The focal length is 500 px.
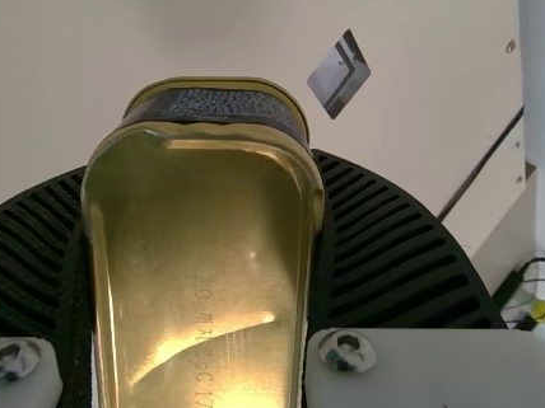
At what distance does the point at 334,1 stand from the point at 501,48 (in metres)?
0.305

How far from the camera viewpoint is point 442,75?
1.630ft

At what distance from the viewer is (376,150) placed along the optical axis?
1.600 feet

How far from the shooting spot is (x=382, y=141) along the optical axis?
1.601 ft

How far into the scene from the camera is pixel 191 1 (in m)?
0.259

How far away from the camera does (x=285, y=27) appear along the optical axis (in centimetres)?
31.7

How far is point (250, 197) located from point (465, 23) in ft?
1.487

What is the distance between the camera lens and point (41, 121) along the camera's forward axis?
9.41 inches

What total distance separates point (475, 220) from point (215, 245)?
0.819 metres

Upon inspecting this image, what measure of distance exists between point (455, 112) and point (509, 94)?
0.138 m

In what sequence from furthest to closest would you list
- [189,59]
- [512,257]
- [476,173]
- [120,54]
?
[512,257] > [476,173] > [189,59] > [120,54]

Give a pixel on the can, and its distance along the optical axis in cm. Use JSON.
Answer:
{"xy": [201, 298], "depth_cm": 10.7}

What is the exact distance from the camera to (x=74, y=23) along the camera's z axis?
0.730 ft

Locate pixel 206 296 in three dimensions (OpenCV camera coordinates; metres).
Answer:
(-0.014, 0.019, 0.106)

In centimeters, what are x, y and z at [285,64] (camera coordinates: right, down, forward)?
(0.9, -9.6, 33.6)

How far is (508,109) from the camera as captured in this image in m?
0.671

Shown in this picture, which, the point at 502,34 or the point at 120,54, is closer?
the point at 120,54

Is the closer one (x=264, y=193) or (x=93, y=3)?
(x=264, y=193)
